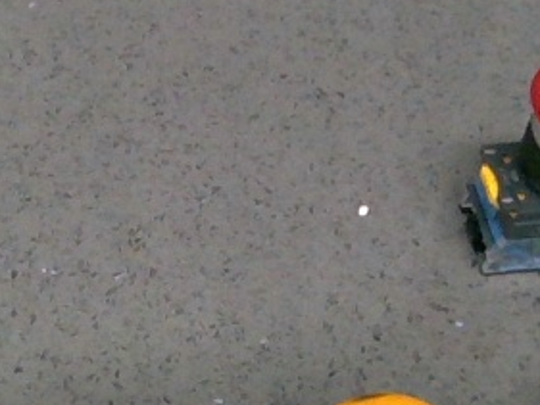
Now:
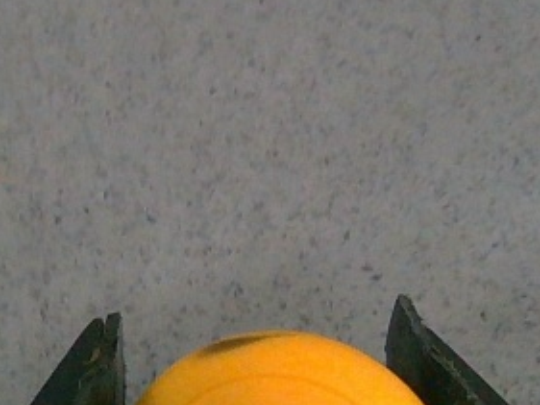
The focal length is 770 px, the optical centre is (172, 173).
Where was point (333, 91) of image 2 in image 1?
out of view
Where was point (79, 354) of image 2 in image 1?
on the gripper
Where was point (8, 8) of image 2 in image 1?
out of view
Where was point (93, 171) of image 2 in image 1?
out of view
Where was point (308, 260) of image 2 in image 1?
out of view
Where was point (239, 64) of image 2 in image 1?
out of view
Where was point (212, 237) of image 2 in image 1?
out of view
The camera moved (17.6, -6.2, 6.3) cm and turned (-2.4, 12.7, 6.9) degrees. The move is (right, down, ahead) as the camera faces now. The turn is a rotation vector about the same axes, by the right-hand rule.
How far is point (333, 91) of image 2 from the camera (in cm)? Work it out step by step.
Match in image 1: out of view, so can't triangulate
Estimated depth ≈ 30.4 cm
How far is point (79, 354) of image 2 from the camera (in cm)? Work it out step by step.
Match in image 1: it moves with the camera, so can't triangulate
Estimated depth ≈ 8.7 cm
